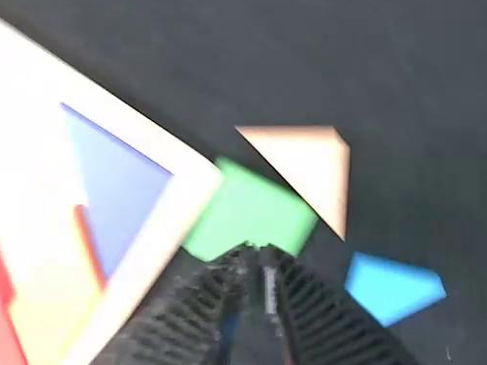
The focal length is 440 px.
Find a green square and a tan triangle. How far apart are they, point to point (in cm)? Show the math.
Green square: pixel (249, 219), depth ≈ 16.0 cm
Tan triangle: pixel (308, 169), depth ≈ 15.9 cm
Difference in the image plane ≈ 2.8 cm
Depth difference = 16.0 - 15.9 = 0.1 cm
Straight-line distance = √(difference in the image plane² + depth difference²) = √(2.8² + 0.1²) = 2.8 cm
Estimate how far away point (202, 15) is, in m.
0.149
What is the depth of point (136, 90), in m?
0.153
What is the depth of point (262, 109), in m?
0.157
